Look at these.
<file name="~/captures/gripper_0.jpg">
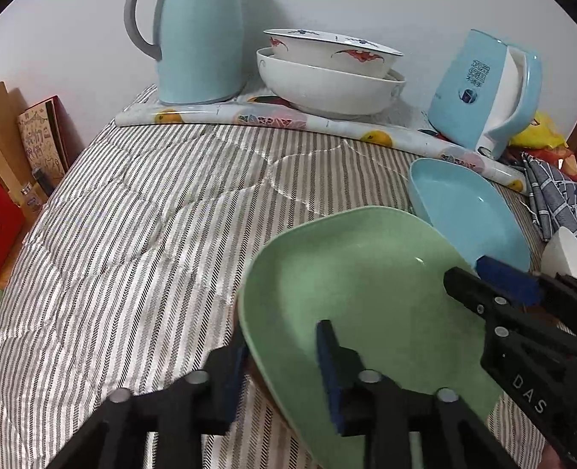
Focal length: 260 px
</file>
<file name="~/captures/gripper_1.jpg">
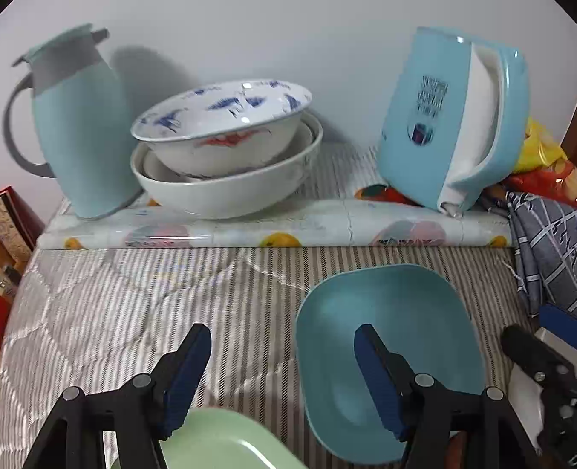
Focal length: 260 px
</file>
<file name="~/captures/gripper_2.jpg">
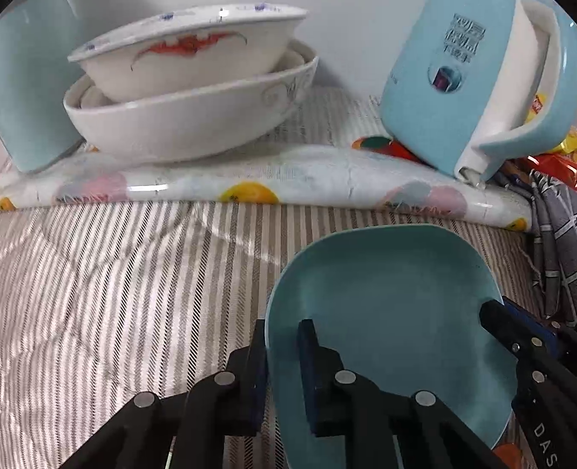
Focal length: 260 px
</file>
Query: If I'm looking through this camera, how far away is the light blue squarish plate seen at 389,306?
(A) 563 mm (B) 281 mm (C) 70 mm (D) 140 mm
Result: D
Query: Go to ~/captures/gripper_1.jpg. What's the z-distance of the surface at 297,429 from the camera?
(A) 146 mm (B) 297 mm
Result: A
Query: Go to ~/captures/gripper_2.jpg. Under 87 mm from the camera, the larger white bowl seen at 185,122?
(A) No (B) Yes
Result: A
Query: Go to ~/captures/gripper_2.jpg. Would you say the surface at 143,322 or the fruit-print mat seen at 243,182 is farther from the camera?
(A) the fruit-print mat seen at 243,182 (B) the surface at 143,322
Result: A
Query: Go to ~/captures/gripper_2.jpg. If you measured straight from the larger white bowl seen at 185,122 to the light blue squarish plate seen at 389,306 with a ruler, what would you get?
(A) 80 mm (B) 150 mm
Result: B
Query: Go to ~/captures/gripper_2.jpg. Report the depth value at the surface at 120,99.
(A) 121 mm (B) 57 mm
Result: A
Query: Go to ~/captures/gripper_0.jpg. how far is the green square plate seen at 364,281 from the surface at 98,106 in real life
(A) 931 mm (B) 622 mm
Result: B
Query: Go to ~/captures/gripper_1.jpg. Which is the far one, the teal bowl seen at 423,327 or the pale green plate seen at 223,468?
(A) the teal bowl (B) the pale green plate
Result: A
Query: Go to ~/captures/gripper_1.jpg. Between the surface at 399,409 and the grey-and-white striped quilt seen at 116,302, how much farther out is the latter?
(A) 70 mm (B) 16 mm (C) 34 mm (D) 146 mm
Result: D
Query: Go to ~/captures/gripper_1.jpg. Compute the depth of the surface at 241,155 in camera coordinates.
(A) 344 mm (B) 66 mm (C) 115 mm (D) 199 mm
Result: D
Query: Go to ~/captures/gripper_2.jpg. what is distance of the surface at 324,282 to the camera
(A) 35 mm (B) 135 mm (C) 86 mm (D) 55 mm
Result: B
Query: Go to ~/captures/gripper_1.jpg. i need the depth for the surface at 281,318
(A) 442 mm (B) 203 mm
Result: B
